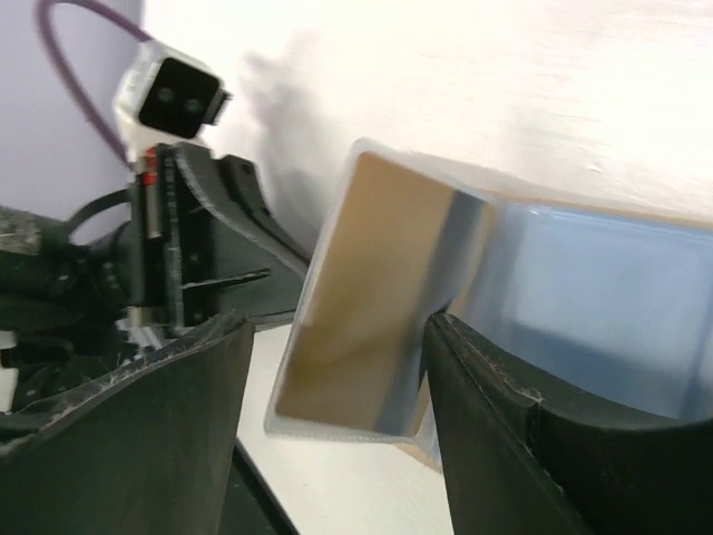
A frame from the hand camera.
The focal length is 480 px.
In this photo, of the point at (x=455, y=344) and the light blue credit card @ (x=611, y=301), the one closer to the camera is the point at (x=455, y=344).
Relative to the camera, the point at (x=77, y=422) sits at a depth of 2.4 inches.
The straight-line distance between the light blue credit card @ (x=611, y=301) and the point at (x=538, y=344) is 1.0 inches.
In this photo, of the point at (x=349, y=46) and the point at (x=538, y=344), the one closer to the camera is the point at (x=538, y=344).
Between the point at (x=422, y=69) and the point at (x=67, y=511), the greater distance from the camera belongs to the point at (x=422, y=69).
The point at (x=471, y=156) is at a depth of 7.9 inches.
